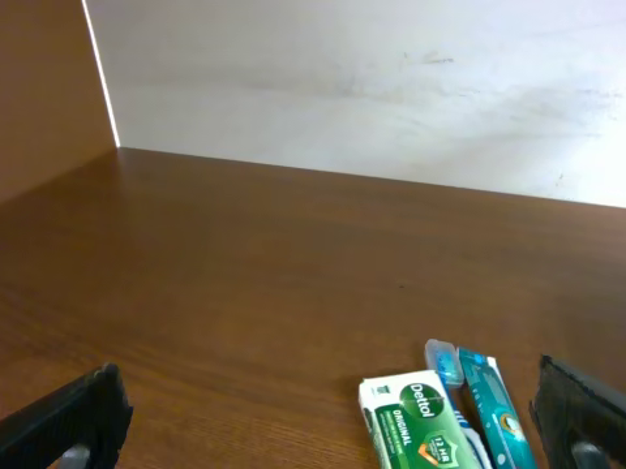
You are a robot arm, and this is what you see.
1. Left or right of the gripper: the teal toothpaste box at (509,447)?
I'd say right.
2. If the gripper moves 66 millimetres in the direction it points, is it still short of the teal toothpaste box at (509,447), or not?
Yes.
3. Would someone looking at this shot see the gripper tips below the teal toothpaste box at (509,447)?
No.
